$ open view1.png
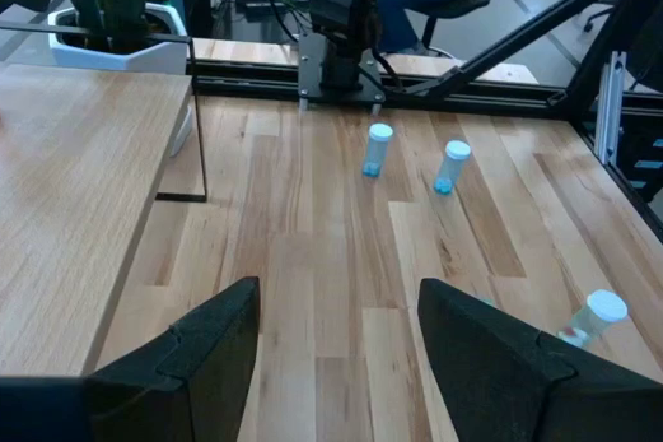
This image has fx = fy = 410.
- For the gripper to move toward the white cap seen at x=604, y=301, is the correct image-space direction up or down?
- Down
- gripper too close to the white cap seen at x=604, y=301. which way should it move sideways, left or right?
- Left
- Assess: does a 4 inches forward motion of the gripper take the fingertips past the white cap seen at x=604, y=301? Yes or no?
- No
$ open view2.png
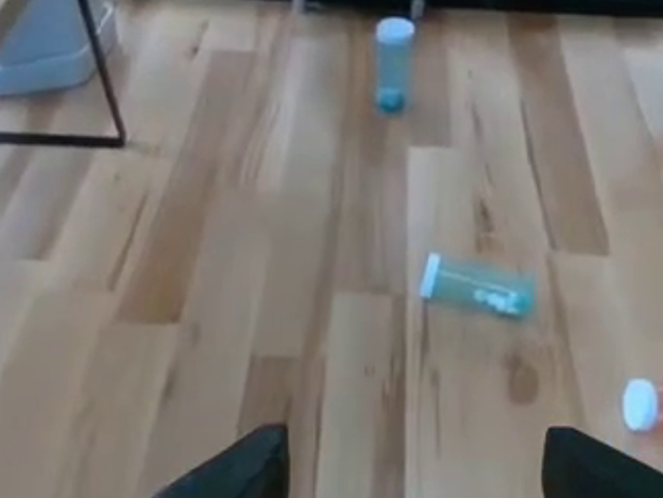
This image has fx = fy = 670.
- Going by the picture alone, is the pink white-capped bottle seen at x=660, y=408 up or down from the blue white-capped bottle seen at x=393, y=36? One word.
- Down
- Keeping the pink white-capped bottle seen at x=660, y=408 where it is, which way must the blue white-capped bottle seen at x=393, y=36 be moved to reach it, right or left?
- Right
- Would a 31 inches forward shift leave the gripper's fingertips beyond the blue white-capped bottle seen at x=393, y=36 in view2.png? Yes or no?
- Yes
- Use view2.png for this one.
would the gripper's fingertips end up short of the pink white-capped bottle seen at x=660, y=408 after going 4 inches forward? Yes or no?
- Yes
